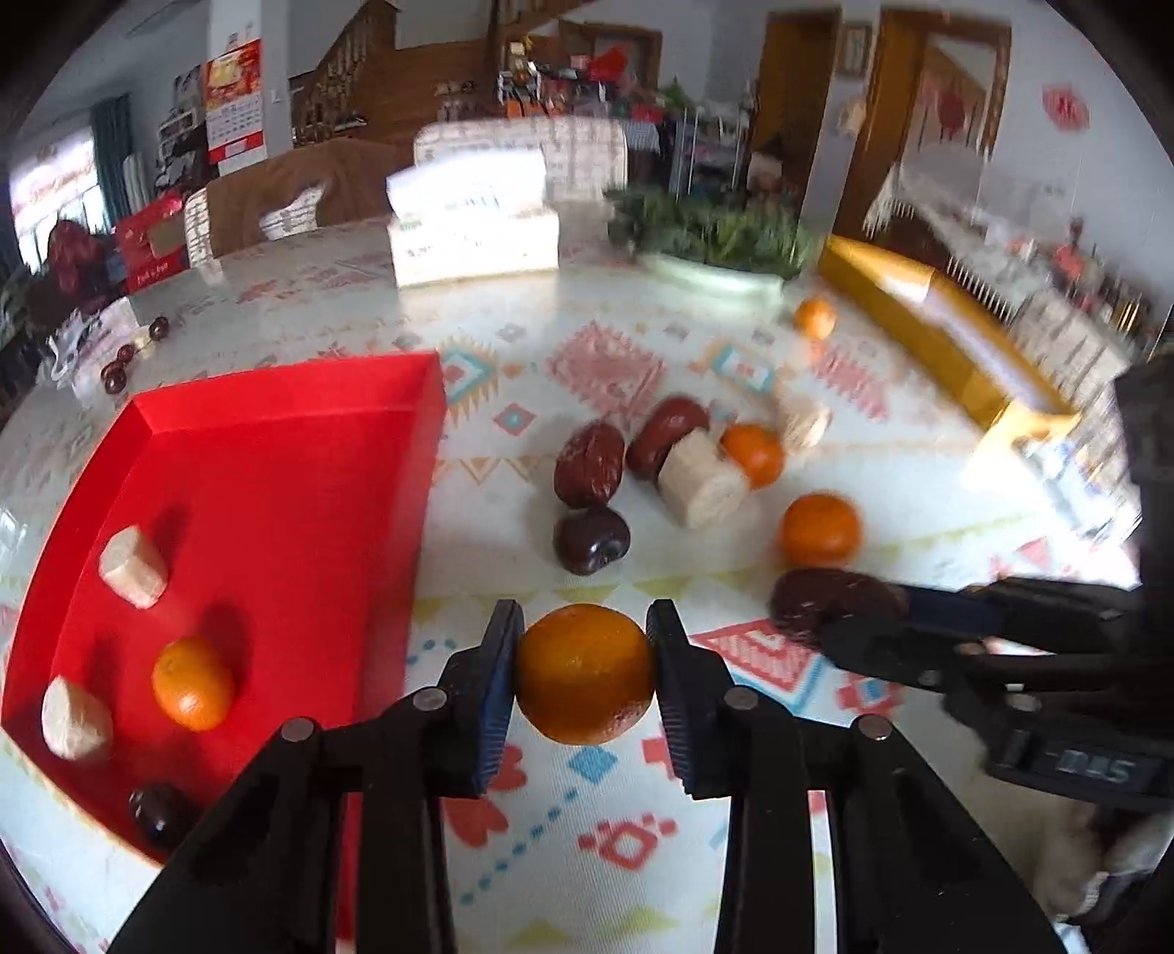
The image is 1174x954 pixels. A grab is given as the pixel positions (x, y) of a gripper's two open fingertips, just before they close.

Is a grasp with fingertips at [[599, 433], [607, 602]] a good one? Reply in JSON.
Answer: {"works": true}

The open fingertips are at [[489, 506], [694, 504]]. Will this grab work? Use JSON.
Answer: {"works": false, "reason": "blocked"}

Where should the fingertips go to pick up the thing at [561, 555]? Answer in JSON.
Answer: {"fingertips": [[529, 529], [648, 531]]}

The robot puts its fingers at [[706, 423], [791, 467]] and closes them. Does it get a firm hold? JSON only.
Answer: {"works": false, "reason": "misses"}

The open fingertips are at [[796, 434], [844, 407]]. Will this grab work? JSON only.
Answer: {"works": false, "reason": "finger_hits_object"}

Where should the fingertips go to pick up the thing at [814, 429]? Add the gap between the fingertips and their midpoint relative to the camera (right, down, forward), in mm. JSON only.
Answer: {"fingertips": [[759, 406], [835, 448]], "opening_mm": 51, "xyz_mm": [122, -39, 237]}

